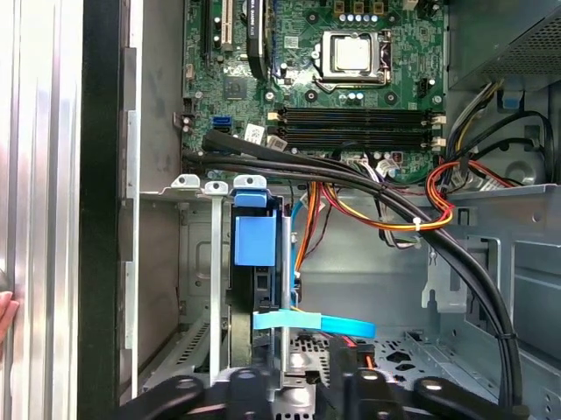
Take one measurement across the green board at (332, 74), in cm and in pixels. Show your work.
Actual size: about 23.9 cm
Endpoints: (192, 74), (443, 74)
Size in pixels = 443 - 192 = 251 px
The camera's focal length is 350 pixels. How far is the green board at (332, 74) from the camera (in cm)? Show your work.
Distance from the camera = focal length * actual size / size in pixels = 350 * 23.9 / 251 = 33.3 cm
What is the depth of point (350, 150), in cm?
32.2
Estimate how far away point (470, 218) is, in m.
0.281
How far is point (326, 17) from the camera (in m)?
0.328
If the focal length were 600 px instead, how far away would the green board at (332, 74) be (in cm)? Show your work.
Distance from the camera = focal length * actual size / size in pixels = 600 * 23.9 / 251 = 57.1 cm
